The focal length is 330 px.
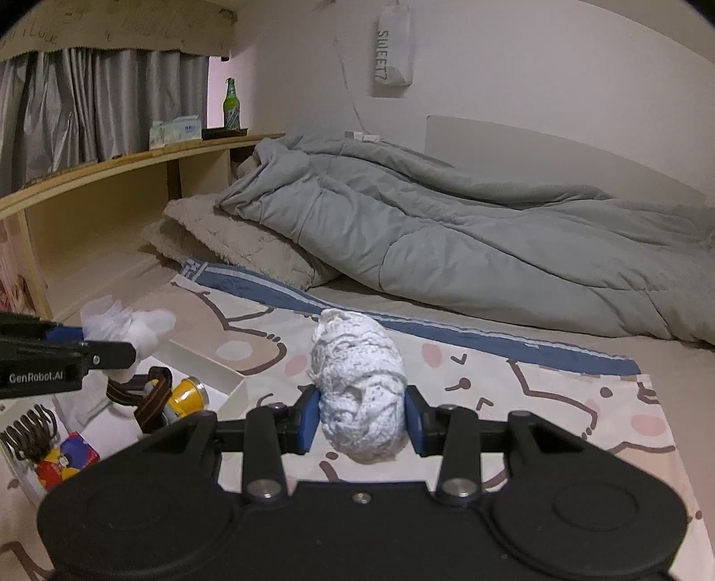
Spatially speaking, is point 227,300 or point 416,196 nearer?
point 227,300

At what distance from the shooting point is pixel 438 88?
0.945m

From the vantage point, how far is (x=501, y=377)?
1.504 ft

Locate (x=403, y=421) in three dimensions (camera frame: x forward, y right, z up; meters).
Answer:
(0.118, 0.014, -0.040)

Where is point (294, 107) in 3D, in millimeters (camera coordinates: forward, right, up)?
(1125, -276, 807)

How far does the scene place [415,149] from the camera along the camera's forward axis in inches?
42.49

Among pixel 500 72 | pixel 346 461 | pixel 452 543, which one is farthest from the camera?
pixel 500 72

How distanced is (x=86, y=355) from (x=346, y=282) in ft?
2.219

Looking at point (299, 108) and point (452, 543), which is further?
point (299, 108)

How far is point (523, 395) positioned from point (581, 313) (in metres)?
0.294

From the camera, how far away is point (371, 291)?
29.72 inches

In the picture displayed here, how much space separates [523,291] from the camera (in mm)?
621

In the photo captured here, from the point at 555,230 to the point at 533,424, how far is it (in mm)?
758

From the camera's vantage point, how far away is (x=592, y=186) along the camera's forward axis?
0.830 meters

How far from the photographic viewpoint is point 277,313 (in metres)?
0.602

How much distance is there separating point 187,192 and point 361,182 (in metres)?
0.698

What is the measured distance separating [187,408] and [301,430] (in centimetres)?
34.7

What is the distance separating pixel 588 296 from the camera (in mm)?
590

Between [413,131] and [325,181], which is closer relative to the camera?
[325,181]

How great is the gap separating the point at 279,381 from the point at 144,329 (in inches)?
11.46

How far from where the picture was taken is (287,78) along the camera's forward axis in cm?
107.1

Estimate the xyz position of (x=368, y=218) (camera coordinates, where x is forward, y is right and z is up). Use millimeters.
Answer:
(719, 8, 206)

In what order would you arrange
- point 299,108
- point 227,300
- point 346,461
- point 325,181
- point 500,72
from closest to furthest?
point 346,461 < point 227,300 < point 325,181 < point 500,72 < point 299,108
